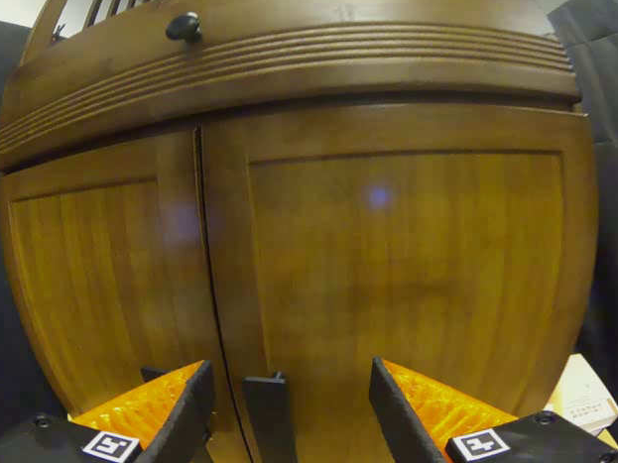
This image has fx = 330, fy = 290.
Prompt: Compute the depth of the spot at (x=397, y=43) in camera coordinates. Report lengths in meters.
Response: 0.162 meters

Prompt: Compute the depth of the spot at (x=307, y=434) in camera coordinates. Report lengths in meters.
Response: 0.225 meters

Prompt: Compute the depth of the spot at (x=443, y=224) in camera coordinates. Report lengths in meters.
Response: 0.180 meters

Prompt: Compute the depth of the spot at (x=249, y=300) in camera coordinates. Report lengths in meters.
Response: 0.205 meters

